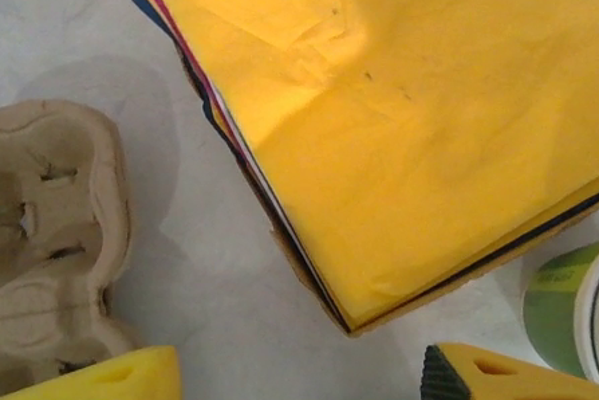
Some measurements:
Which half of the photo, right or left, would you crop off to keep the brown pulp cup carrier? right
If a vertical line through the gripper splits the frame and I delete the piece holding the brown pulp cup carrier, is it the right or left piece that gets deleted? left
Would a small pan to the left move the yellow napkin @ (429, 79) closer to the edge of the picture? yes
